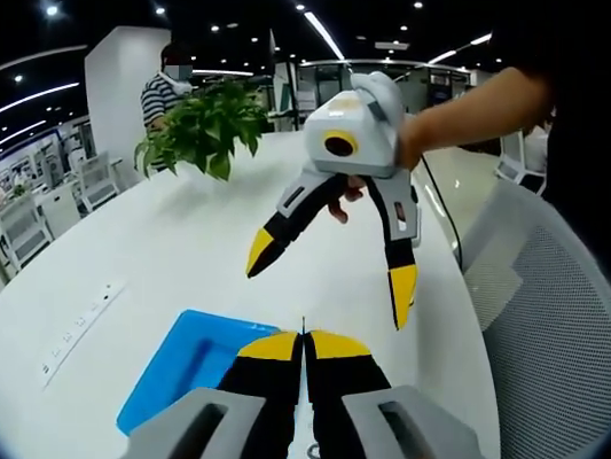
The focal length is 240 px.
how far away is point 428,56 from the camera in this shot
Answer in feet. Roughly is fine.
Approx. 14 ft.
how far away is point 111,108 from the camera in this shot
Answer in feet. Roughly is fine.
Approx. 7 ft.
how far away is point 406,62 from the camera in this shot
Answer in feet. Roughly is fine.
Approx. 15 ft.
